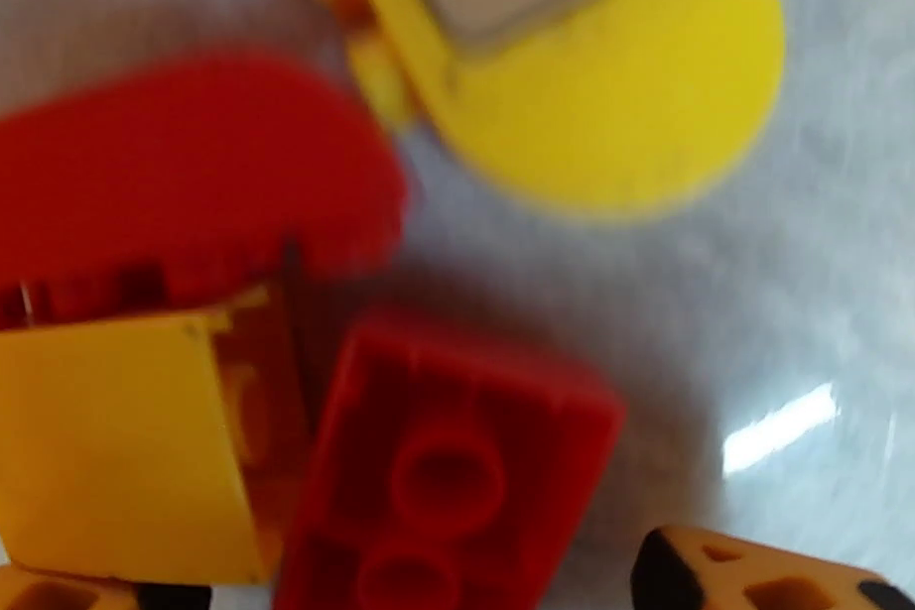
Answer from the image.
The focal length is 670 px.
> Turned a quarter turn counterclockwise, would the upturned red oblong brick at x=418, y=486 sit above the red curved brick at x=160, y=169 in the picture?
Yes
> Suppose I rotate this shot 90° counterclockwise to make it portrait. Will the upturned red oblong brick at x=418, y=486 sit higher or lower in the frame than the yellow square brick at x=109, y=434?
Higher
